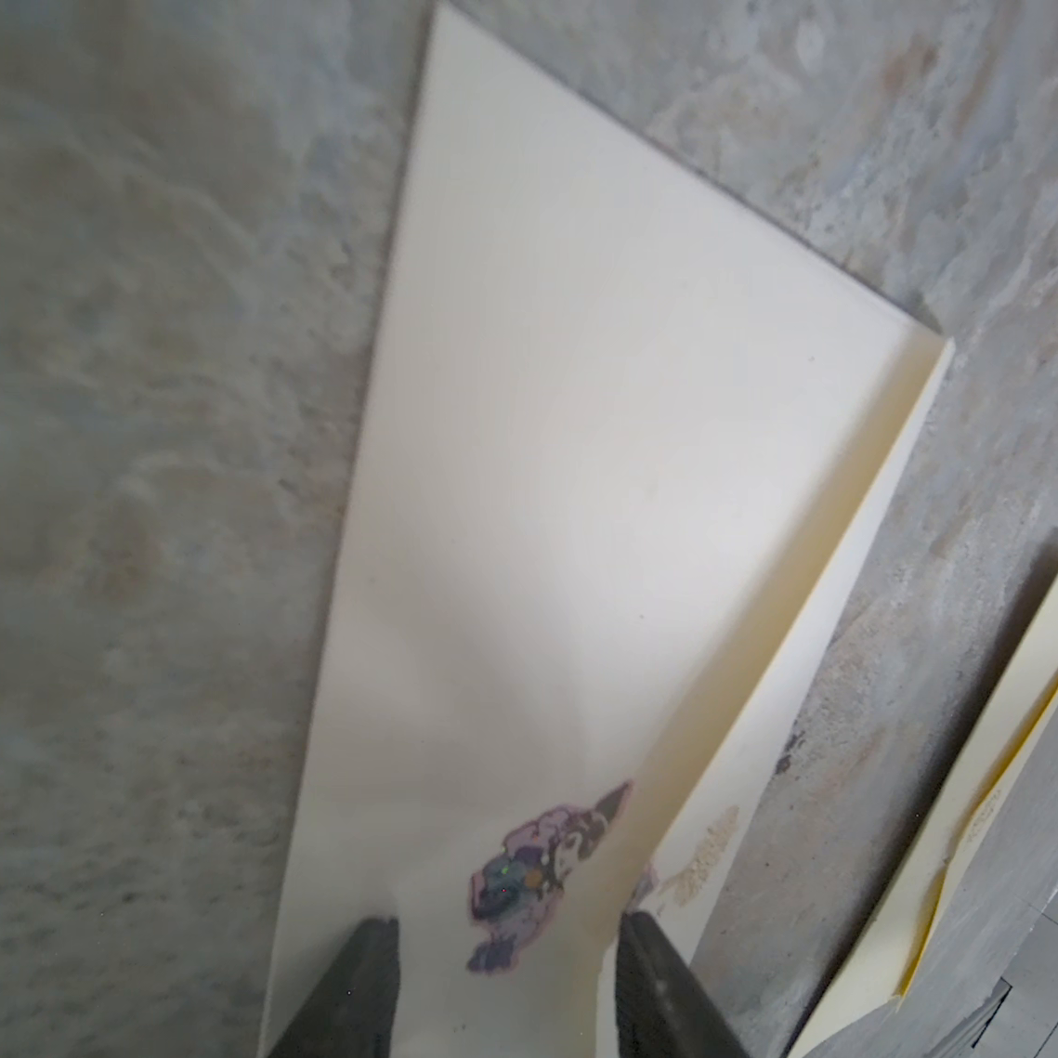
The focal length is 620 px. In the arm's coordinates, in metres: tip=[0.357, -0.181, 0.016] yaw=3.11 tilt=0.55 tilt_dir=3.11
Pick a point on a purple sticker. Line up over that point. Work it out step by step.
Purple sticker: pixel (541, 874)
Going straight down, the gripper lands at: (468, 896)
Gap right in the picture ≈ 0.014 m
Gap up in the picture ≈ -0.004 m
Picture right, in the arm's axes = (cos(yaw), sin(yaw)) = (cos(3.11), sin(3.11)) = (-1.000, 0.032)
Picture up, in the arm's axes = (-sin(yaw), cos(yaw)) = (-0.032, -1.000)
Move = gap right · picture right + gap up · picture up = 0.014 · (-1.000, 0.032) + (-0.004) · (-0.032, -1.000) = (-0.014, 0.004) m
New position = tip + move = (0.357, -0.181) + (-0.014, 0.004) = (0.343, -0.177) m
Length of the move = √((-0.014)² + 0.004²) = 0.015 m
Lined up before moving (within 0.02 m)? 0.015 < 0.02, so yes
